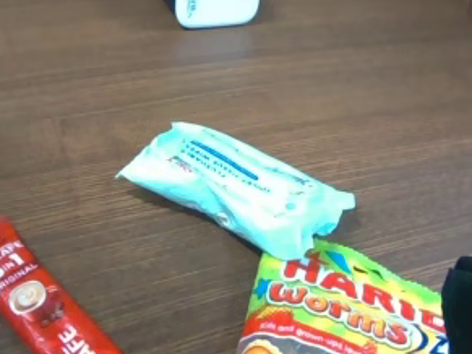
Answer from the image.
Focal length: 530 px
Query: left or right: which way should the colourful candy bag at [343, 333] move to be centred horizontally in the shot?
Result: left
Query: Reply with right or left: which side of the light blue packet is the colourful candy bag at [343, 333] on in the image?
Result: right
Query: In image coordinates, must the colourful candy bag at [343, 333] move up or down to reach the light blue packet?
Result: up
